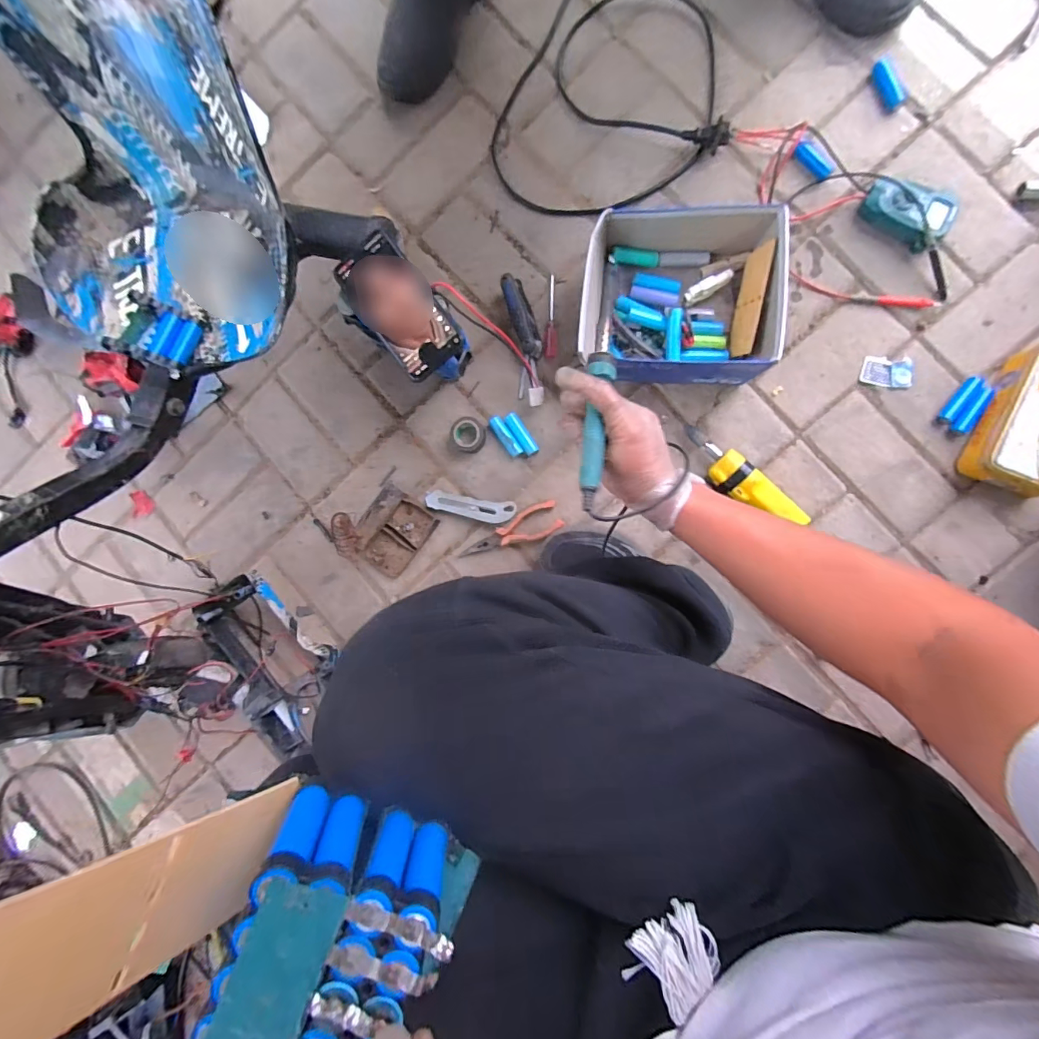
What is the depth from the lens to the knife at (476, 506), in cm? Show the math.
Opposite edges: (424, 499), (516, 514)
Actual size parallel to the image plane ~ 13.9 cm
Size in the image = sqrt((516 - 424)**2 + (514 - 499)**2) = 93 px
Focal length ~ 450 px
Depth = focal length * actual size / size in the image = 450 * 13.9 / 93 = 67.3 cm
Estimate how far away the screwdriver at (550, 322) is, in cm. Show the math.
Opposite edges: (550, 275), (550, 359)
Actual size parallel to the image plane ~ 12.1 cm
Size in the image = 359 - 275 = 84 px
Depth = focal length * actual size / size in the image = 450 * 12.1 / 84 = 64.8 cm
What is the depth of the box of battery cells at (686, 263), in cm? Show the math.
Opposite edges: (580, 294), (789, 294)
Actual size parallel to the image plane ~ 27.3 cm
Size in the image = 789 - 580 = 209 px
Depth = focal length * actual size / size in the image = 450 * 27.3 / 209 = 58.8 cm
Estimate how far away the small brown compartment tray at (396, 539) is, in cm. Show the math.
Opposite edges: (424, 508), (376, 570)
Actual size parallel to the image plane ~ 11.7 cm
Size in the image = sqrt((424 - 376)**2 + (570 - 508)**2) = 78 px
Depth = focal length * actual size / size in the image = 450 * 11.7 / 78 = 67.5 cm
